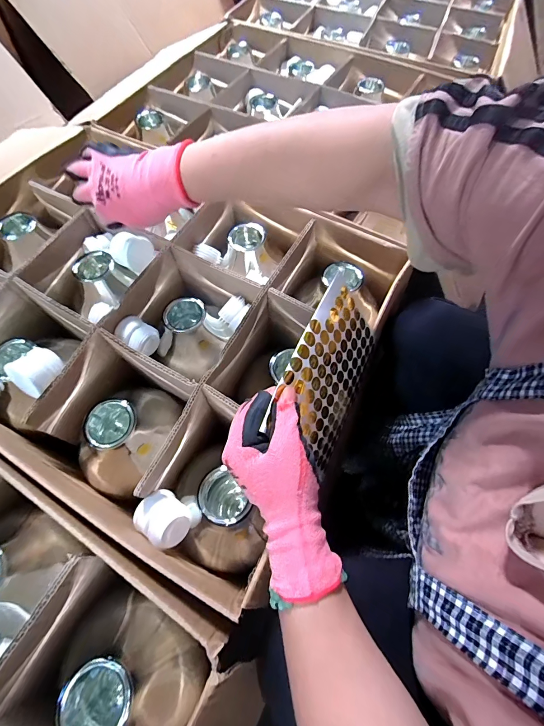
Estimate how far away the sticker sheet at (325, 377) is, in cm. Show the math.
Endpoints: (343, 272), (319, 480)
True size ≈ 20.2 cm
Apparent size = √((343 − 319)² + (480 − 272)²) = 209 px
Focal length ≈ 330 px
Distance from the camera = focal length × true size ÷ apparent size = 330 × 20.2 ÷ 209 = 31.9 cm
